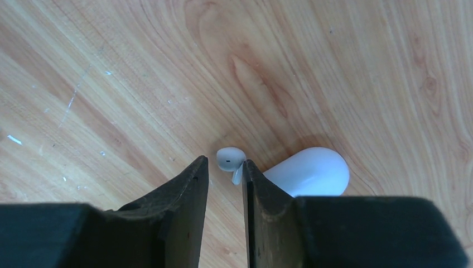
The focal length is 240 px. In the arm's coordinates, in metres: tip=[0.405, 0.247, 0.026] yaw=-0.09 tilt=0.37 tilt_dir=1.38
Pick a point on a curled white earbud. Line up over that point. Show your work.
Curled white earbud: at (230, 156)
Where the gripper would land: (224, 158)
Offset right in the picture ~ 0.004 m
Offset up in the picture ~ 0.001 m
Picture right, in the arm's axes = (cos(yaw), sin(yaw)) = (cos(-0.09), sin(-0.09)) = (0.996, -0.090)
Picture up, in the arm's axes = (-sin(yaw), cos(yaw)) = (0.090, 0.996)
Move = offset right * picture right + offset up * picture up = 0.004 * (0.996, -0.090) + 0.001 * (0.090, 0.996) = (0.004, 0.001) m
Goal = tip + move = (0.405, 0.247) + (0.004, 0.001) = (0.409, 0.248) m
Distance to move = sqrt(0.004**2 + 0.001**2) = 0.004 m
Lined up already (within 0.02 m)? 0.004 < 0.02, so yes
